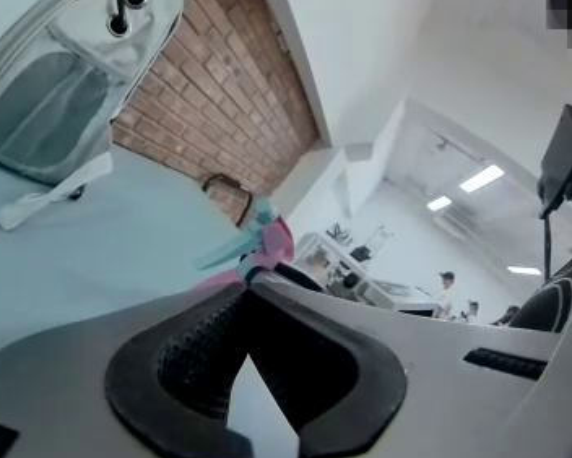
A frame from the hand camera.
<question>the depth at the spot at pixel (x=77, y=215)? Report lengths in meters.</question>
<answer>0.279 m</answer>
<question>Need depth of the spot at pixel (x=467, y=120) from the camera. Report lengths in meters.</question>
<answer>1.527 m</answer>
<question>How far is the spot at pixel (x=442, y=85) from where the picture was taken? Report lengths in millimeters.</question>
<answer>1565 mm</answer>
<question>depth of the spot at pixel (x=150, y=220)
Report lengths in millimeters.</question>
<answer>454 mm</answer>
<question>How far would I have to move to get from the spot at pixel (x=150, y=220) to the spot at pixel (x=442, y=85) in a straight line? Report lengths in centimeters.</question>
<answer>214.4 cm</answer>
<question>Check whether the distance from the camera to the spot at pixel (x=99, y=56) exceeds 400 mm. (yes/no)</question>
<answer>No</answer>
